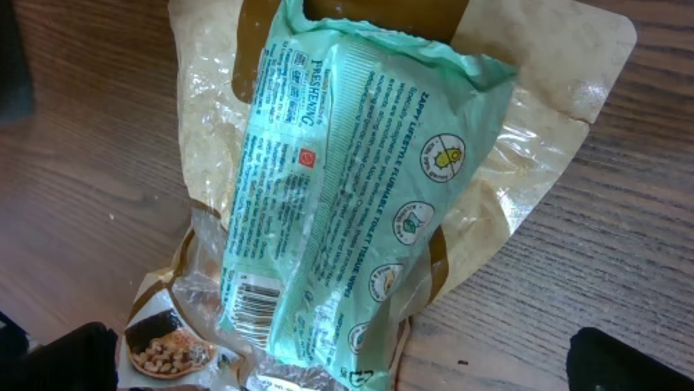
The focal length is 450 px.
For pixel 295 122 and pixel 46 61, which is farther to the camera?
pixel 46 61

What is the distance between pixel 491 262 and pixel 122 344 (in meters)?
0.174

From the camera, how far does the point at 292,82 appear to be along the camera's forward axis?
5.08 inches

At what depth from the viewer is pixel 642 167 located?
12.1cm

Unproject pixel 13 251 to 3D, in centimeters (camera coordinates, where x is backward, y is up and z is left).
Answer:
(-42.6, -5.3, 31.5)

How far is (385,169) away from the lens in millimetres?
121

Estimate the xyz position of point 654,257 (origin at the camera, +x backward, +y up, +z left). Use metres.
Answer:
(-0.128, -0.018, -0.089)

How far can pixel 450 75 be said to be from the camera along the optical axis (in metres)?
0.115

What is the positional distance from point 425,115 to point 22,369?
0.096 meters

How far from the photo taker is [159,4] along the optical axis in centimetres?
19.7

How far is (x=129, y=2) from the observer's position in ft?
0.678

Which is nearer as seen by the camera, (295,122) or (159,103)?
(295,122)

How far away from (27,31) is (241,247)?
22.5 centimetres

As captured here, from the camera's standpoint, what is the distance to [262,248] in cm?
14.9

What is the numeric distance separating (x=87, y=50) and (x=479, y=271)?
0.227 m

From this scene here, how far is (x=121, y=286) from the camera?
0.328 m

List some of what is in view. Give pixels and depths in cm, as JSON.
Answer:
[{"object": "barcode", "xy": [254, 300], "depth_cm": 15.1}, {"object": "kraft pouch", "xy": [545, 89], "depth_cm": 12.3}]

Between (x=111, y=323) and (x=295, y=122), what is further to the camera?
(x=111, y=323)
